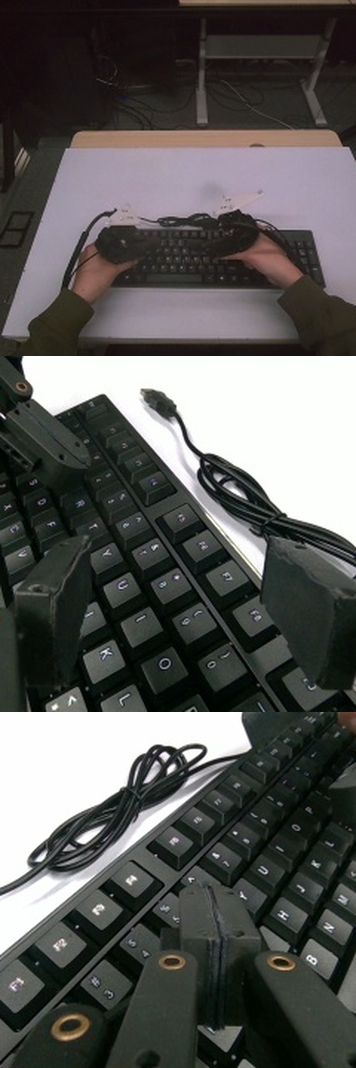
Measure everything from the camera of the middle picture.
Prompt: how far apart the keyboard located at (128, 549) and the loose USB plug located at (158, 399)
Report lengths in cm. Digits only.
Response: 13.8

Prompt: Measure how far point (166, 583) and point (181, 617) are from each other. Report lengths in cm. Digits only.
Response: 1.6

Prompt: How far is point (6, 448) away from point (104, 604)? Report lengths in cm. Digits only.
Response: 9.3

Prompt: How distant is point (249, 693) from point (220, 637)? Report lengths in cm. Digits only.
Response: 2.2

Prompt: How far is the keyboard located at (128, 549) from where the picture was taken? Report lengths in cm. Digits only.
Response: 15.4

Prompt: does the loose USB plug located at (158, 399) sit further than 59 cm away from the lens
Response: No.

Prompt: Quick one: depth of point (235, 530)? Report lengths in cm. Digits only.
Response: 17.9

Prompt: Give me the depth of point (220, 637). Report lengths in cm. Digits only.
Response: 12.7

